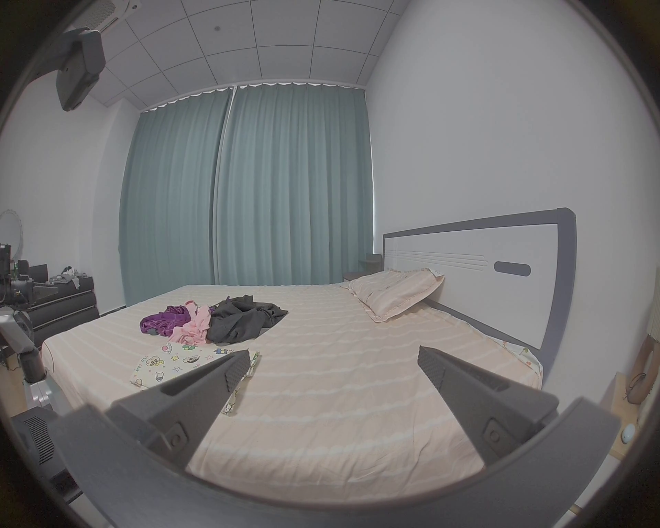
For the log: distance between point column 414, row 318 and point column 180, row 165, in mm? No need to be exact. 2717
Tell me if point column 298, row 199 is nearer to the camera than 1300 mm. Return a boolean. False
Depth of point column 190, row 247 from the viewer, in mm? No need to be exact. 1688
